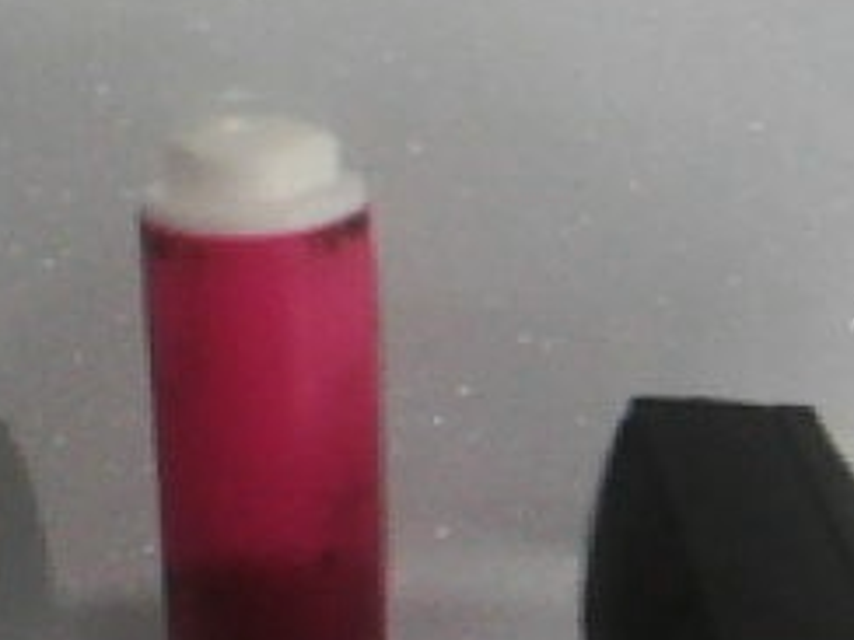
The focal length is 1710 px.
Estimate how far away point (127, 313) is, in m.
0.125
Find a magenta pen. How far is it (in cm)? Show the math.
Location: (250, 222)
Edges: (167, 587), (383, 574)
Size in the image = √((383 - 167)² + (587 - 574)²) = 216 px
Physical size ≈ 1.5 cm
Distance from the camera = focal length × physical size / size in the image = 1710 × 1.5 / 216 = 11.9 cm
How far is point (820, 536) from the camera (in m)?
0.097
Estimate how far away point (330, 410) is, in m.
0.115
